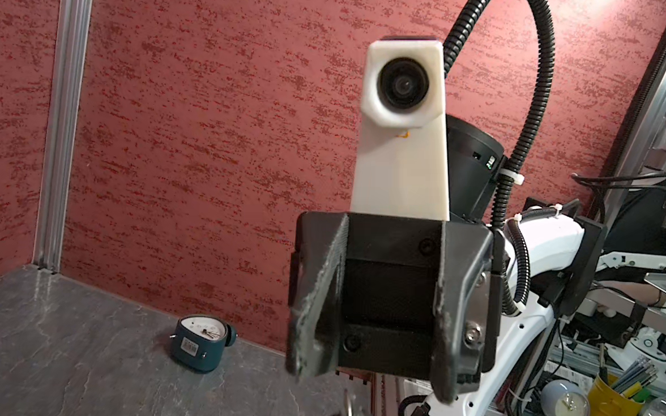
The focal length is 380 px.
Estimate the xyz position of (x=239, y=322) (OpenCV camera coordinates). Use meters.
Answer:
(-0.199, 0.232, 0.833)

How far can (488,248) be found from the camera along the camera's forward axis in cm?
15.6

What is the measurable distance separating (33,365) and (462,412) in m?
0.597

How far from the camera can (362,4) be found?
0.680 m

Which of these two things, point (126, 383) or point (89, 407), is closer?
point (89, 407)

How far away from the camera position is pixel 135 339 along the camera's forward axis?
671mm

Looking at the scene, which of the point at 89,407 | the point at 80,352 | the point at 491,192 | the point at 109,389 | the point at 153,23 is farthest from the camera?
the point at 153,23

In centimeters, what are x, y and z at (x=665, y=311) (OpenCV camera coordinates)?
(61.0, 17.7, 66.8)

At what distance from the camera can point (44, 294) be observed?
712mm

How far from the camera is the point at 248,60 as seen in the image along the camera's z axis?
721 millimetres

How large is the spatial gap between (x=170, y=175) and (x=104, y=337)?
300 mm

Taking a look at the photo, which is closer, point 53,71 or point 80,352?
point 80,352

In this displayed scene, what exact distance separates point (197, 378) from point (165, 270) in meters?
0.276

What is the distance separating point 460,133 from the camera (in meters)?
0.239

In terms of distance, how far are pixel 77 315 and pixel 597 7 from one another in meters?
1.027

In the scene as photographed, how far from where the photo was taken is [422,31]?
0.677m

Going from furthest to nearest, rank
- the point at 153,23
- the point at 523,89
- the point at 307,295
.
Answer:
the point at 153,23
the point at 523,89
the point at 307,295

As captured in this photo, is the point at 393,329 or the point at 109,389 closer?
the point at 393,329

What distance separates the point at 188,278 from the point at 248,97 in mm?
377

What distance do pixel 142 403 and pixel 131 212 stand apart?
0.384 m

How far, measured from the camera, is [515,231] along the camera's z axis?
0.377 metres

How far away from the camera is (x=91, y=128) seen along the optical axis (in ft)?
2.565

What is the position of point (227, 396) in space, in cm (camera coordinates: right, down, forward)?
(-16.7, 28.3, 61.5)
